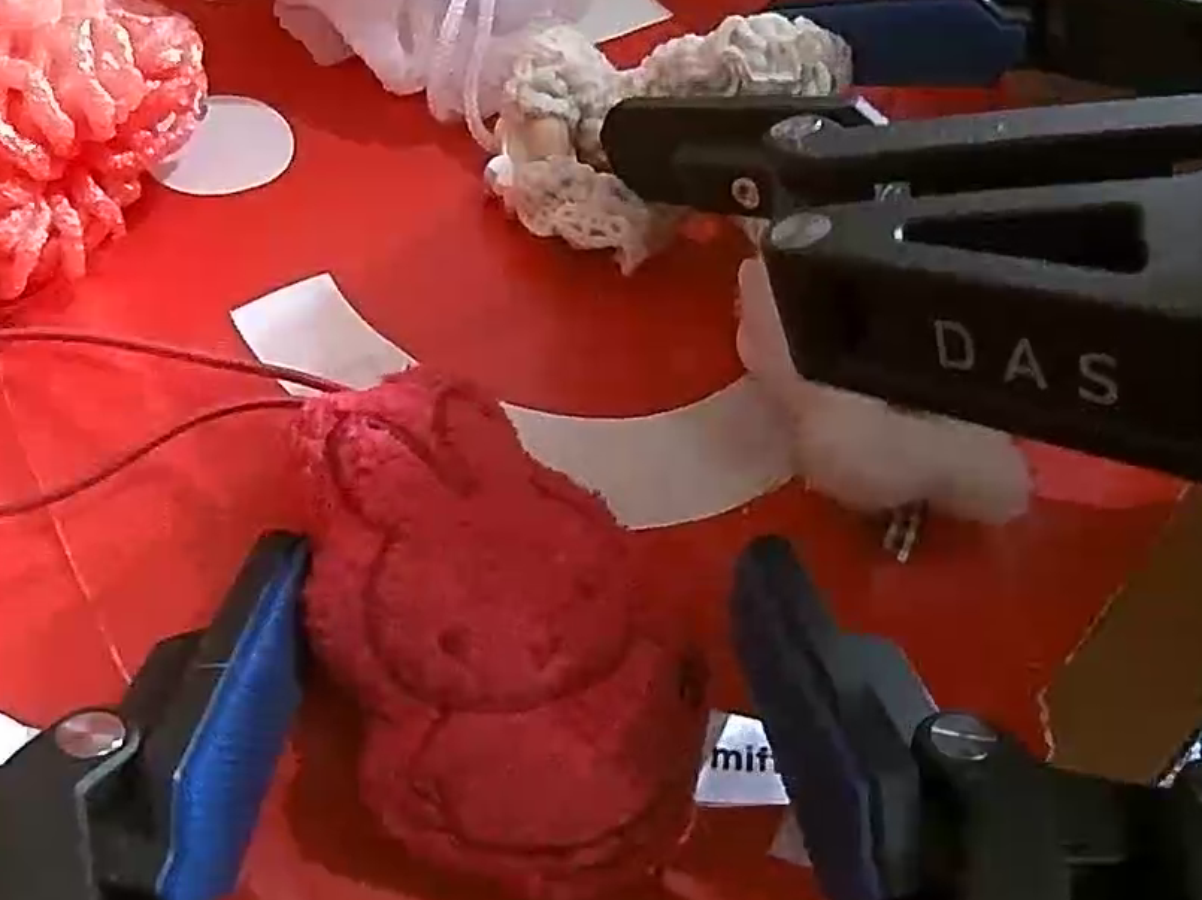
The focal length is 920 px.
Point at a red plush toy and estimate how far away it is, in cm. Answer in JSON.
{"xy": [524, 690], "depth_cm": 9.6}
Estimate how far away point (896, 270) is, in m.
0.08
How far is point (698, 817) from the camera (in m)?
0.11
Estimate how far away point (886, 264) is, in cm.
8.4
